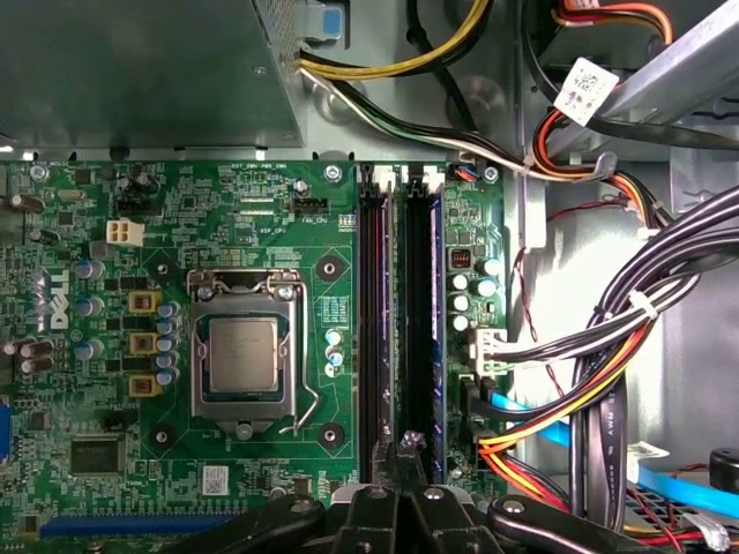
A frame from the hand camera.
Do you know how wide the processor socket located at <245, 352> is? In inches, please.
1.2 inches

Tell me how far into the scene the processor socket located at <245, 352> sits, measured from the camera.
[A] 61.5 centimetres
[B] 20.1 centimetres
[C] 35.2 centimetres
B

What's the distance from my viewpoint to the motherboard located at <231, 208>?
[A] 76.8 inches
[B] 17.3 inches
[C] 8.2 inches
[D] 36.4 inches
C

